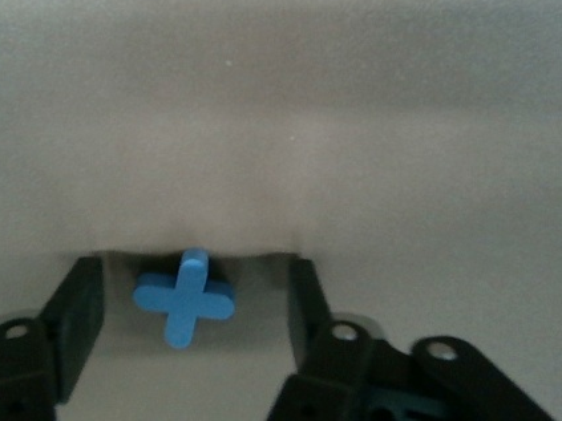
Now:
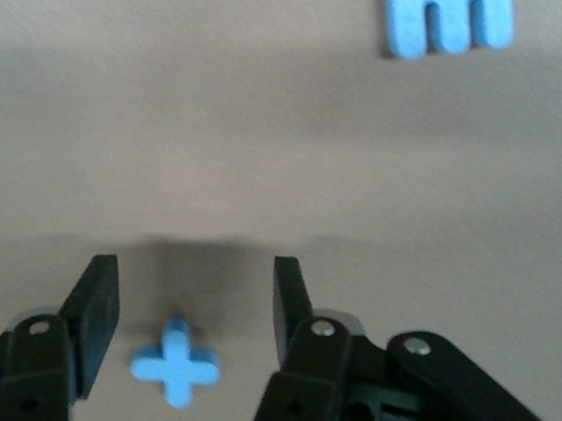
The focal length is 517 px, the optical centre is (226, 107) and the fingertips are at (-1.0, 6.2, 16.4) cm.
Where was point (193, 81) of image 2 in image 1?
[215, 26]
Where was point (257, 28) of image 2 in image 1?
out of view
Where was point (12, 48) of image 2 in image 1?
out of view
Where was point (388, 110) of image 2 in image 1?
[451, 56]
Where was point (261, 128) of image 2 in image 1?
[296, 80]
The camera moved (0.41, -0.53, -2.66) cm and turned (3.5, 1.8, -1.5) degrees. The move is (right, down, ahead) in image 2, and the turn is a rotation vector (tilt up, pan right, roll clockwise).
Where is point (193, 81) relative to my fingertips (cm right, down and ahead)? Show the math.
Match in image 1: (215, 26)
Lens distortion: small
Without the rotation = (215, 26) rotated by (-3.5, -1.8, 1.5) degrees = (201, 58)
Parallax in y = 58 − 81 = -23 px
Pixels from centre = 58 − 107 = -49 px
Depth = (focal length × move down − pixels from centre × move ahead) / parallax = (517 × (-0.53) − (-49) × (-2.66)) / (-23) = (-274.01 − 130.34) / (-23) = -404.35 / (-23) = 17.6 cm
Right of the camera = (x − centre x) × depth / focal length = (193 − 226) × 17.6 / 517 = -1.1 cm
Down from the camera = (y − centre y) × depth / focal length = (81 − 107) × 17.6 / 517 = -0.9 cm
From the fingertips = (right, down, depth) − fingertips = (-1.1, -0.9, 17.6) − (-1.0, 6.2, 16.4) = (-0.1, -7.1, 1.2) cm
Would the fingertips close on that exact spot? no
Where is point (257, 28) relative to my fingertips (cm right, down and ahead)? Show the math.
Match in image 1: out of view, so can't triangulate
Depth ≈ 16.5 cm
Right of the camera = (x − centre x) × depth / focal length = (257 − 226) × 16.5 / 517 = 1.0 cm
Down from the camera = (y − centre y) × depth / focal length = (28 − 107) × 16.5 / 517 = -2.5 cm
From the fingertips = (right, down, depth) − fingertips = (1.0, -2.5, 16.5) − (-1.0, 6.2, 16.4) = (2.0, -8.7, 0.1) cm
Would the fingertips close on that exact spot? no
